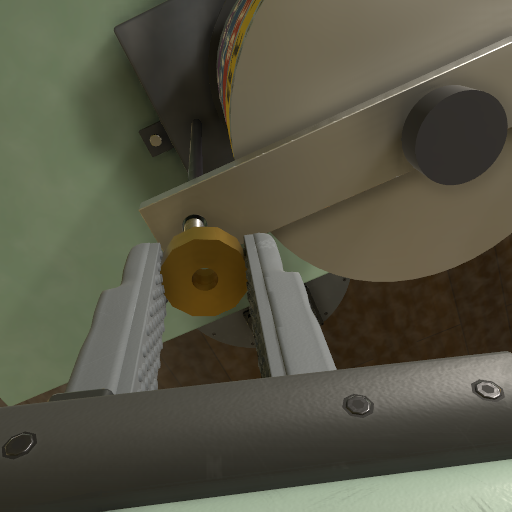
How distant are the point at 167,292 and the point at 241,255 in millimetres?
28

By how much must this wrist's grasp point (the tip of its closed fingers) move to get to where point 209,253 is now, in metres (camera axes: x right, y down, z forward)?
(0.003, -0.003, -0.016)

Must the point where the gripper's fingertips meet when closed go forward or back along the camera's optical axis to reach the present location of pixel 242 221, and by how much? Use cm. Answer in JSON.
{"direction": "forward", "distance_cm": 2.6}

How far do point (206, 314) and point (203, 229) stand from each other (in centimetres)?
2.9

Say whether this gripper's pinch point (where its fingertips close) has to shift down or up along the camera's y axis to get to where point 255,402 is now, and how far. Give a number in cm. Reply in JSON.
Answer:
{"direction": "down", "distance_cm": 2.0}

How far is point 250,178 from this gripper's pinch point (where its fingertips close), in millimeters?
41

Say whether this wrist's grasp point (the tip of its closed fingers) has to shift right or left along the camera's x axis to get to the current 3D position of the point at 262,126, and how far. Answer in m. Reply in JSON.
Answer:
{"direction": "right", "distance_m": 0.021}

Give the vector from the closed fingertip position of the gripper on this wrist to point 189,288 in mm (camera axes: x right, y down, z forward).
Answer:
(-4, 8, -11)

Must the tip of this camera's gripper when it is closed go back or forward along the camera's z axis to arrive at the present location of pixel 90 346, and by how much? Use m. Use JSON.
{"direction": "back", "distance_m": 0.056}

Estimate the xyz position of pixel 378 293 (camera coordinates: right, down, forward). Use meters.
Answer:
(0.371, 0.113, 1.390)

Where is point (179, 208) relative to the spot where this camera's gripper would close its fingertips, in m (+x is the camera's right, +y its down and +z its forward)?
(-0.012, -0.021, 0.020)

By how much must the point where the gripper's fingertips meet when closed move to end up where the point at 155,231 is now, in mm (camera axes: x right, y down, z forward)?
(-23, -12, 24)

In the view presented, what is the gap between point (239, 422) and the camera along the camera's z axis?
0.069 metres

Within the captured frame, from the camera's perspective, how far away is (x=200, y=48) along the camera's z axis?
0.340 metres

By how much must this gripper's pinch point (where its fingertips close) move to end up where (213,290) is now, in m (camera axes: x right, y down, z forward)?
(0.004, 0.009, -0.009)

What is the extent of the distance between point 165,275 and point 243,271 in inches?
1.00

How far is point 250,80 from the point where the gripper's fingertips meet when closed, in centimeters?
7.0

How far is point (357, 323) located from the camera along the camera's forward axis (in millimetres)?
1434

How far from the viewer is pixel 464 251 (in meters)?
0.217

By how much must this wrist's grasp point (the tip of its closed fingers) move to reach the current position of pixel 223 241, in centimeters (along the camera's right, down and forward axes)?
(0.8, -0.7, -1.6)
